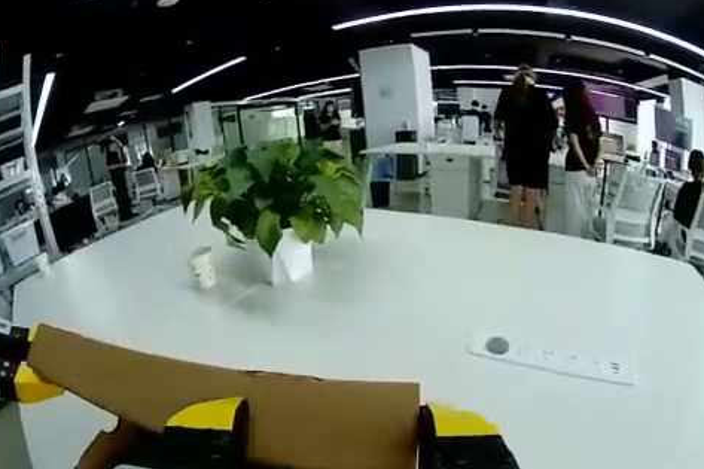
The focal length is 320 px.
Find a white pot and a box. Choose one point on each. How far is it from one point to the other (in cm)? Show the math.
White pot: at (290, 264), depth ≈ 66.7 cm
Box: at (334, 431), depth ≈ 9.8 cm
Gap in the image plane ≈ 9.8 cm
Depth gap = 66.7 - 9.8 = 56.9 cm
Straight-line distance = sqrt(gap in the image plane^2 + depth gap^2) = sqrt(9.8^2 + 56.9^2) = 57.7 cm
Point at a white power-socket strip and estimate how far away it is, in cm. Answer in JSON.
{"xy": [502, 349], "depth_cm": 41.7}
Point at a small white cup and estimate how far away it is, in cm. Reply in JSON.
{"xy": [201, 261], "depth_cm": 66.2}
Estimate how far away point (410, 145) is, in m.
3.828
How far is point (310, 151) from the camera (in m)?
0.589
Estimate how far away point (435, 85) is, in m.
5.471
